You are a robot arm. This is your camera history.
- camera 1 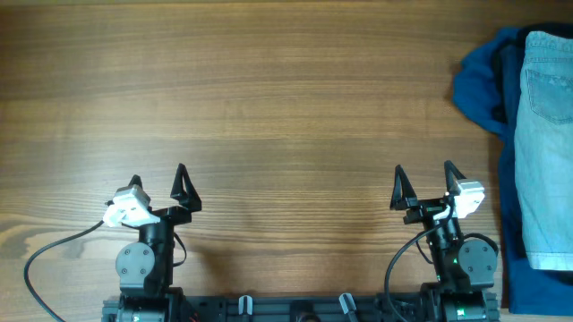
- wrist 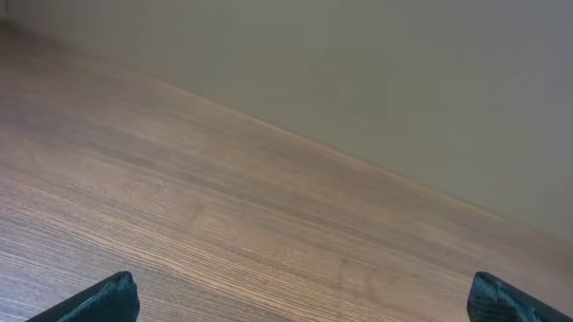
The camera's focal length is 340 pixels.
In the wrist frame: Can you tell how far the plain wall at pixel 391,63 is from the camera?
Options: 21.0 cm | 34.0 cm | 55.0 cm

55.0 cm

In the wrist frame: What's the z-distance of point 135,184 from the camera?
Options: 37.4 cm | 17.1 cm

37.4 cm

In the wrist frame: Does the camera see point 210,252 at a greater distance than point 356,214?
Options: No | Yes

No

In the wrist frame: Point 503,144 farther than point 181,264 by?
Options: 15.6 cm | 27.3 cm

27.3 cm

